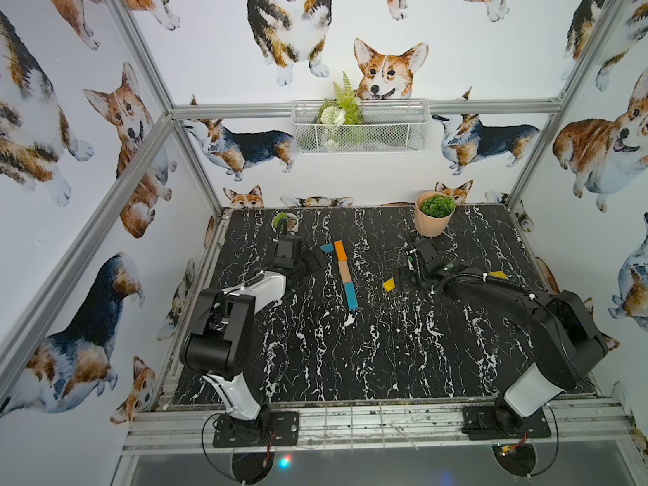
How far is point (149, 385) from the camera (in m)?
0.85
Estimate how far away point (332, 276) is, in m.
1.04
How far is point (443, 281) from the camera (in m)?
0.63
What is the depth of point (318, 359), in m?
0.86
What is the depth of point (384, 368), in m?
0.85
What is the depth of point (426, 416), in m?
0.78
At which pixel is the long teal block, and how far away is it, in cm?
(353, 304), 96.2 cm
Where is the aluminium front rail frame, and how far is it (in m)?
(327, 426), 0.765 m
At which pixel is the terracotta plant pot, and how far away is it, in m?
(433, 211), 1.077 m
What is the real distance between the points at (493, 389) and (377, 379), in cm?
30.4
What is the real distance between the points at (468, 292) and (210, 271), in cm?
86.8
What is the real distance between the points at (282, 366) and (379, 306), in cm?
33.3
